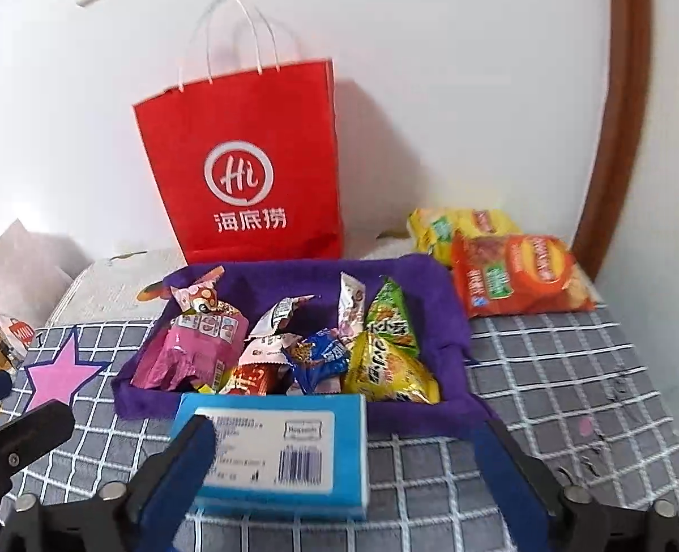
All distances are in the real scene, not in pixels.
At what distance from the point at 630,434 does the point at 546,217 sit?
1.404 feet

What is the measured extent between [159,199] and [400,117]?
15.81 inches

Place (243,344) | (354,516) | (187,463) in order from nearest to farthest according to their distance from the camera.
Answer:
(187,463)
(354,516)
(243,344)

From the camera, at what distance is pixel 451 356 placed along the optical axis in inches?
12.34

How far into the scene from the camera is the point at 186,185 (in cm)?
39.5

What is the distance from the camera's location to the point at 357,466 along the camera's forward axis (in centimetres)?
21.1

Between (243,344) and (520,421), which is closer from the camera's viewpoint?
(520,421)

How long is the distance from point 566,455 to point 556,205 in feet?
1.53

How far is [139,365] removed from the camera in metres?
0.30

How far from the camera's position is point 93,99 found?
1.318ft

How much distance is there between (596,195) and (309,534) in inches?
26.49

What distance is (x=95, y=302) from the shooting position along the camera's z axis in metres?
0.47

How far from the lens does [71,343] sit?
1.291ft

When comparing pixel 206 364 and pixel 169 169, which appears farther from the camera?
pixel 169 169

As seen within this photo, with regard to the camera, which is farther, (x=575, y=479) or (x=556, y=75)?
(x=556, y=75)

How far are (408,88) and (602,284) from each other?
0.51 meters

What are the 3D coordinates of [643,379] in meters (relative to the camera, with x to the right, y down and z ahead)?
(0.375, 0.110, 0.293)

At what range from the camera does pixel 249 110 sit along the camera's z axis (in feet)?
1.12

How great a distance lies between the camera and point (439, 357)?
0.33 meters

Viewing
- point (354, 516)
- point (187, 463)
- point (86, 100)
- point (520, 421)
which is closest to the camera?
point (187, 463)

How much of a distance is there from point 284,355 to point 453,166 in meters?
0.39

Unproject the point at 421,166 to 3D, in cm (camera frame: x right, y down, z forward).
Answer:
(12.4, -17.2, 51.4)

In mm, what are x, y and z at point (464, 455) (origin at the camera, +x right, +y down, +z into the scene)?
(110, 154, 262)
